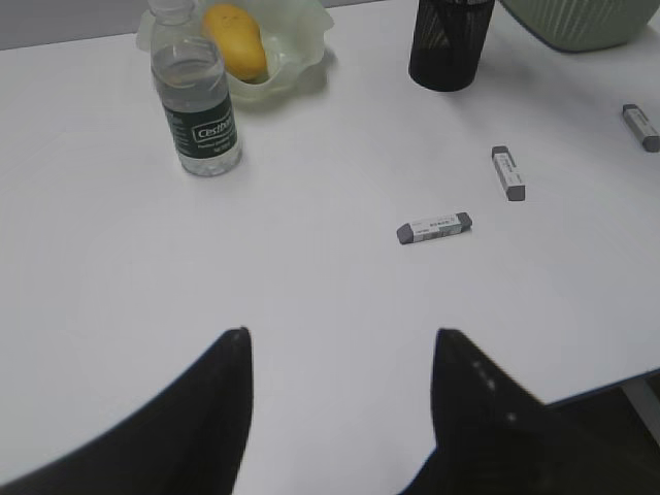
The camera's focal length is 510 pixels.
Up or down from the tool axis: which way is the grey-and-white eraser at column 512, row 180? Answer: Down
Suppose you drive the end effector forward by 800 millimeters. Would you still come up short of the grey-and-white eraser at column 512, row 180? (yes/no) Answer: No
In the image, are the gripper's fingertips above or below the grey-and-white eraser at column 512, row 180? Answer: Below
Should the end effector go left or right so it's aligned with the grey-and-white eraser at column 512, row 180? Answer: Right
